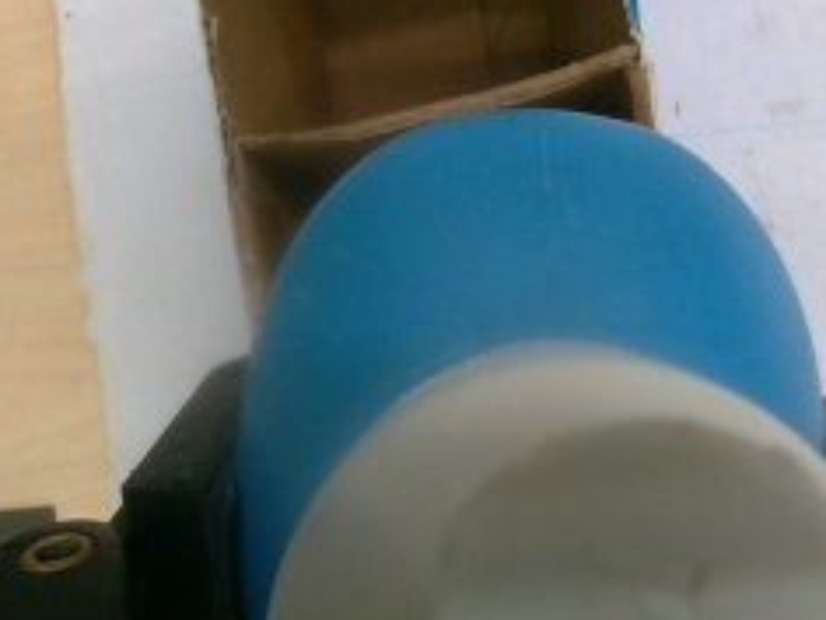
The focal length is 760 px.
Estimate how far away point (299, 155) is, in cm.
18.9
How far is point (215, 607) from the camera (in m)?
0.07
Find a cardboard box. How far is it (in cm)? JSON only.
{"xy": [379, 33], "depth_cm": 32.9}
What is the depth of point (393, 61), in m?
0.33
